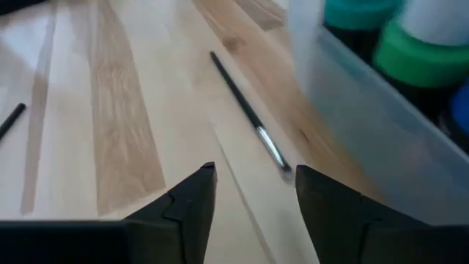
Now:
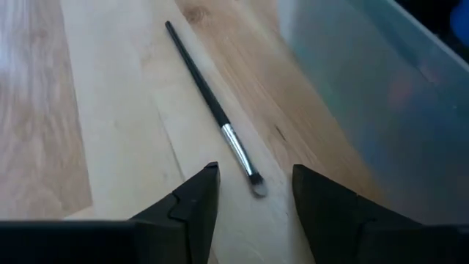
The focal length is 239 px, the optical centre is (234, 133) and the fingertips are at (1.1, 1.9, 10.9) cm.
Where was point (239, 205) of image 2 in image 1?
[273, 187]
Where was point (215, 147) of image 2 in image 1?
[252, 145]
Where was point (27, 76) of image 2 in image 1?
[110, 98]
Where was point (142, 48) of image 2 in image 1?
[192, 72]
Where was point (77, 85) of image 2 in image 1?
[146, 103]
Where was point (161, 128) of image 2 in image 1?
[212, 133]
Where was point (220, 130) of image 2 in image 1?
[256, 132]
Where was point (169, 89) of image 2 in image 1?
[216, 102]
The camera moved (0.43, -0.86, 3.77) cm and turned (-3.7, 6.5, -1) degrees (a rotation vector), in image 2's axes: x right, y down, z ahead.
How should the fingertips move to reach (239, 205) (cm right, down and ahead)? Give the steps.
Match in image 1: (273, 187)
Lens distortion: small
Corrected for the turn = (273, 187) rotated by (3.7, -6.5, 1) degrees = (244, 171)
Shift in y = 171 - 205 = -34 px
Pixels from centre = 171 - 133 = 38 px
Depth = (focal length * move down - pixels from centre * move ahead) / shift = (239 * (-0.86) - 38 * 3.77) / (-34) = (-205.54 - 143.26) / (-34) = -348.8 / (-34) = 10.3 cm
Right of the camera = (x - centre x) * depth / focal length = (239 - 234) * 10.3 / 239 = 0.2 cm
Down from the camera = (y - centre y) * depth / focal length = (205 - 133) * 10.3 / 239 = 3.1 cm
From the fingertips = (right, down, depth) - fingertips = (0.2, 3.1, 10.3) - (1.1, 1.9, 10.9) = (-0.9, 1.2, -0.6) cm
Between the fingers? yes
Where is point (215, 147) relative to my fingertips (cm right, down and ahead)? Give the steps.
Match in image 1: (252, 145)
Lens distortion: small
Corrected for the turn = (252, 145) rotated by (3.7, -6.5, 1) degrees = (225, 130)
Shift in y = 130 - 147 = -17 px
Pixels from centre = 130 - 133 = -3 px
Depth = (focal length * move down - pixels from centre * move ahead) / shift = (239 * (-0.86) - (-3) * 3.77) / (-17) = (-205.54 - (-11.31)) / (-17) = -194.23 / (-17) = 11.4 cm
Right of the camera = (x - centre x) * depth / focal length = (215 - 234) * 11.4 / 239 = -0.9 cm
Down from the camera = (y - centre y) * depth / focal length = (147 - 133) * 11.4 / 239 = 0.7 cm
From the fingertips = (right, down, depth) - fingertips = (-0.9, 0.7, 11.4) - (1.1, 1.9, 10.9) = (-2.0, -1.2, 0.5) cm
Between the fingers? maybe
